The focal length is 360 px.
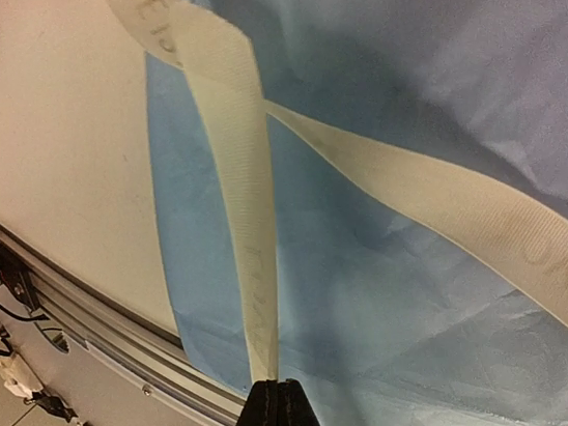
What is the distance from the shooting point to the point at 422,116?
8.5cm

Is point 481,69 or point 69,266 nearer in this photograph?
point 481,69

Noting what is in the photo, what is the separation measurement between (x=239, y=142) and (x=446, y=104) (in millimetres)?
60

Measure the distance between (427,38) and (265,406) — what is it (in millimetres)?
95

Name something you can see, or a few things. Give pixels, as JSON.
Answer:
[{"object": "ribbon", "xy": [248, 226]}]

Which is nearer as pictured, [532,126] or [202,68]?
[532,126]

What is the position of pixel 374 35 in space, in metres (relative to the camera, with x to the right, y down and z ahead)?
(0.023, -0.045, 0.082)

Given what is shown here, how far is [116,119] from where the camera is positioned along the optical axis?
0.606ft

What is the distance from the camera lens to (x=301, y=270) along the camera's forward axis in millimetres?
129

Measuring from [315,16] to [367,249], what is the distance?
73 mm

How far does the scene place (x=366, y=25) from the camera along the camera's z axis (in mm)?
82

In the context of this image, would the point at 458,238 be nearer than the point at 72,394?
Yes

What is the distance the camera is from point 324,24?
0.287 ft

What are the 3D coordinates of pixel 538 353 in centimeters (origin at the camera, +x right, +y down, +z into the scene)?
(7.9, 4.3, 8.5)

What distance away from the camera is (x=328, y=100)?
98 millimetres

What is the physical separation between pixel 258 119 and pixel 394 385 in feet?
0.338

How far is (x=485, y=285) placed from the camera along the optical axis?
95mm

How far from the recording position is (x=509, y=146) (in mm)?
77
